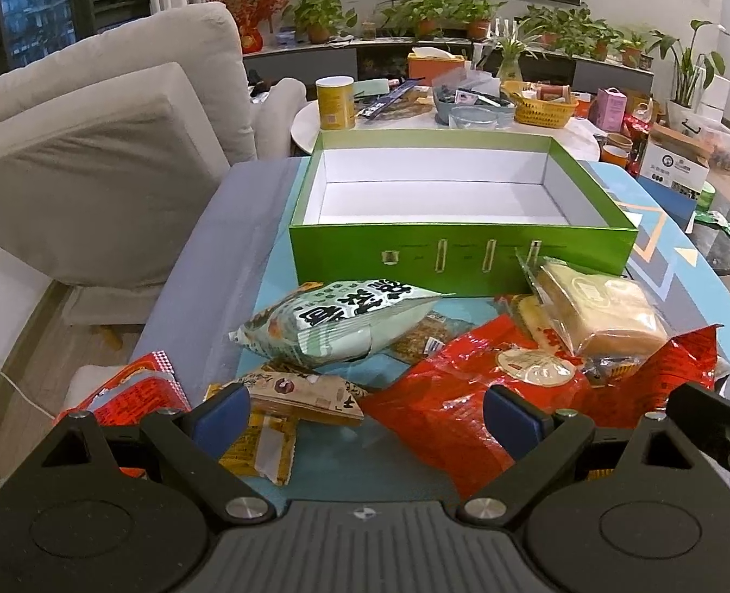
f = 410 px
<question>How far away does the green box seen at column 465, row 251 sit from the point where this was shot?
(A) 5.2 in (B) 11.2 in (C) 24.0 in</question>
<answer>(B) 11.2 in</answer>
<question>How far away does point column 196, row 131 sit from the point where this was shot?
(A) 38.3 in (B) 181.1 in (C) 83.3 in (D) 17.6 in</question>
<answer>(D) 17.6 in</answer>
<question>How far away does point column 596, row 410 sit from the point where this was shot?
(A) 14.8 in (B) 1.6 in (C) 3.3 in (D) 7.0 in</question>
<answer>(D) 7.0 in</answer>
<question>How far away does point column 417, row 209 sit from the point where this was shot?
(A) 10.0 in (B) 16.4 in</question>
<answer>(B) 16.4 in</answer>
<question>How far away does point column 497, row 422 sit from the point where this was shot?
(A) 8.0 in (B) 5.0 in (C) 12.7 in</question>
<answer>(B) 5.0 in</answer>
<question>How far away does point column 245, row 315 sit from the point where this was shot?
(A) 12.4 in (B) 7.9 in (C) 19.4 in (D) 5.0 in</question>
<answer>(A) 12.4 in</answer>
